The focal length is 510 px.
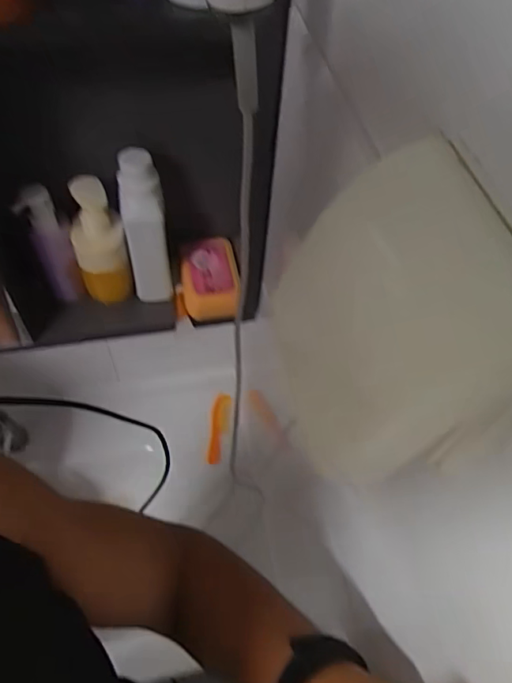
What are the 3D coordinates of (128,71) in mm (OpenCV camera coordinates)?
(-110, -233, 441)

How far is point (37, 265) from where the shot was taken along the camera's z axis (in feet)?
1.99

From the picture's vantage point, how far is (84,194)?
51.5 centimetres

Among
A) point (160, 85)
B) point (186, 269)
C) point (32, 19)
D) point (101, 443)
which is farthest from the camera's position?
point (101, 443)

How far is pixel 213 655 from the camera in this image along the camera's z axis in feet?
1.33

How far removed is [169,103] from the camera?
47.3cm

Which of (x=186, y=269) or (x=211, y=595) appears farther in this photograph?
(x=186, y=269)

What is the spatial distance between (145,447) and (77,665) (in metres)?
0.41

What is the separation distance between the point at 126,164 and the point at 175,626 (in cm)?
41.9

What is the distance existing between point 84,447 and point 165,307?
1.235ft

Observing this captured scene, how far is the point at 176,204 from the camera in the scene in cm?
64.5

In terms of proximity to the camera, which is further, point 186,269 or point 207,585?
point 186,269

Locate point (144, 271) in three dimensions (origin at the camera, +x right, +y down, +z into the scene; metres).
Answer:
(-0.131, -0.082, 0.601)

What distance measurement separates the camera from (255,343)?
0.70 meters

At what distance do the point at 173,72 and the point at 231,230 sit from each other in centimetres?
26.5

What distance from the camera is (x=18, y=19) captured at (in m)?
0.41

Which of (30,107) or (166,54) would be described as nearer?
(166,54)

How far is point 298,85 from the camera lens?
42.1 centimetres

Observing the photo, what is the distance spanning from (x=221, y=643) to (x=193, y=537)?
0.08 meters

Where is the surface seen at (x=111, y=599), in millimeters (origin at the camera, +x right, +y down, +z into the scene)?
(-110, 197, 389)

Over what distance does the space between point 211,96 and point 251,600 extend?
0.43 m

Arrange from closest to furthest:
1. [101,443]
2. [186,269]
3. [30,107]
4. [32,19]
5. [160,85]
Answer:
[32,19]
[160,85]
[30,107]
[186,269]
[101,443]

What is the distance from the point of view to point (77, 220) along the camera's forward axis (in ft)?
1.76
